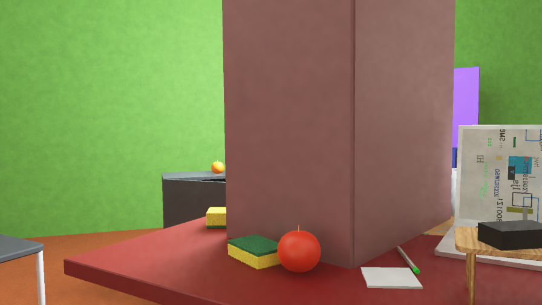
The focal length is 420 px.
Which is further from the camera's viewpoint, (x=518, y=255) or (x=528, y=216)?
(x=528, y=216)

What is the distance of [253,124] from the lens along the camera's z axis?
0.811 metres

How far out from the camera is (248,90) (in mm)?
814

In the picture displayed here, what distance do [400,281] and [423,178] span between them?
32.3 cm

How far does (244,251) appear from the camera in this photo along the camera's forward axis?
71.7 cm

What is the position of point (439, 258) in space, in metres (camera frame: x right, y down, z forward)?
(0.294, 0.185, 0.735)

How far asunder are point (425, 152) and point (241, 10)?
47.7 centimetres

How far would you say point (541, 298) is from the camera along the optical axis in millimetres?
568

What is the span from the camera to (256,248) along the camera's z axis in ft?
2.327

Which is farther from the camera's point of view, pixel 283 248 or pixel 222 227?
pixel 222 227

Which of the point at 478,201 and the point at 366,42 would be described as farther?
the point at 478,201

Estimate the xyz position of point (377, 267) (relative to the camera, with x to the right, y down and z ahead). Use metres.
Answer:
(0.173, 0.187, 0.681)

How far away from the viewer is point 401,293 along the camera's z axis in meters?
0.589

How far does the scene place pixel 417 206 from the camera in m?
0.868

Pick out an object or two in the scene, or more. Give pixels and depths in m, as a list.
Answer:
- sponge [254, 251]: 0.693 m
- pencil [408, 260]: 0.702 m
- block [511, 234]: 0.498 m
- tile [390, 278]: 0.636 m

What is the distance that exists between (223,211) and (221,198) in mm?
1088

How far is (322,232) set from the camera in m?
0.717

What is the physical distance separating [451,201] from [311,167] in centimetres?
50.3
